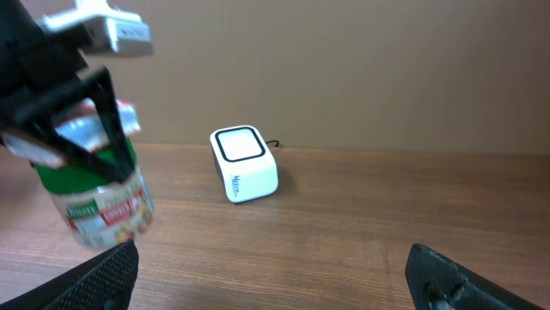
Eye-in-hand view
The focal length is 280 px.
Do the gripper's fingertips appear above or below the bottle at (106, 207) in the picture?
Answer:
below
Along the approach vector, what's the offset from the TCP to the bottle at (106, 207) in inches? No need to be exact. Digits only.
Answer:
4
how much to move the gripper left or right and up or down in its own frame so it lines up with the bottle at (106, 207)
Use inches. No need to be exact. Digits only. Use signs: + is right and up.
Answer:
-5, -2
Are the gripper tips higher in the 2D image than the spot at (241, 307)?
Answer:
yes
